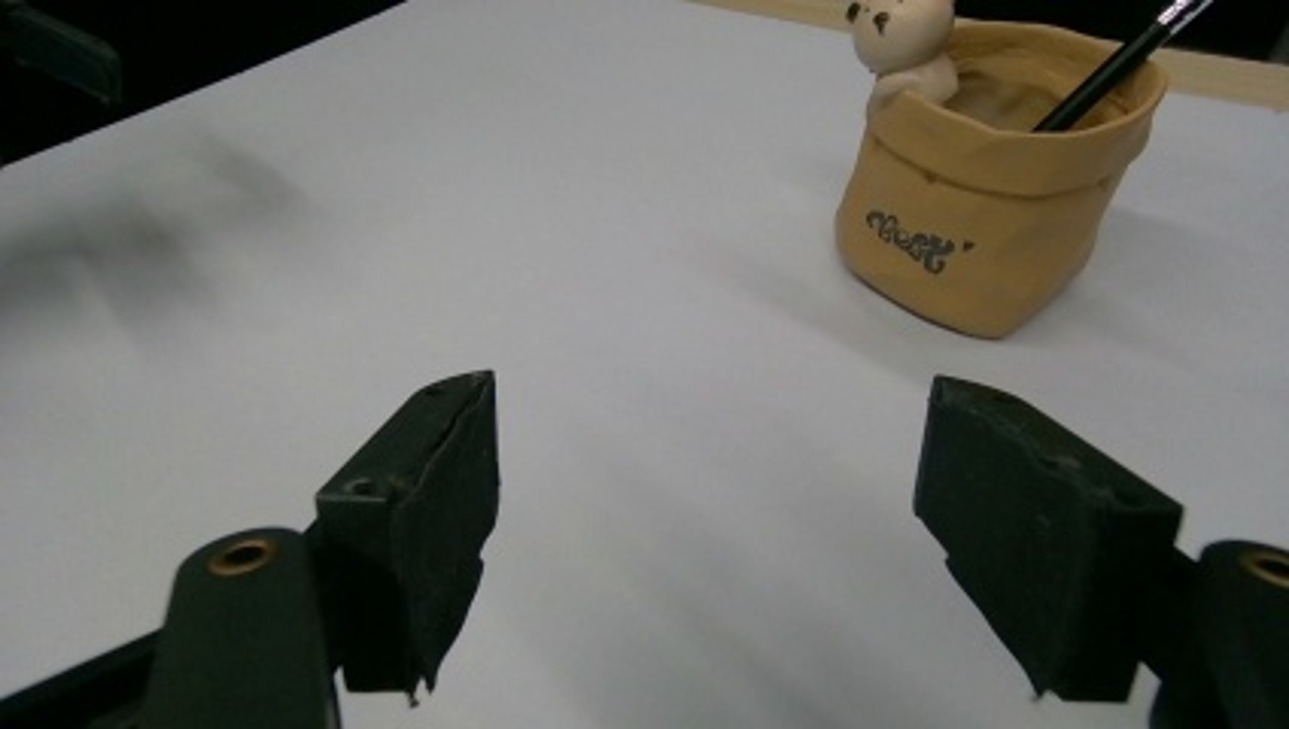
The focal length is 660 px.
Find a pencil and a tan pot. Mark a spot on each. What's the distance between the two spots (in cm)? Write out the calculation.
Pencil: at (1120, 59), depth ≈ 18.9 cm
Tan pot: at (989, 195), depth ≈ 18.9 cm
Gap across the image ≈ 5.5 cm
Depth gap = 18.9 - 18.9 = 0.0 cm
Straight-line distance = √(gap across the image² + depth gap²) = √(5.5² + 0.0²) = 5.5 cm
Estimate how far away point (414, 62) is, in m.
0.483
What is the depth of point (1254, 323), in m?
0.214
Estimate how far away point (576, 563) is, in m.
0.192
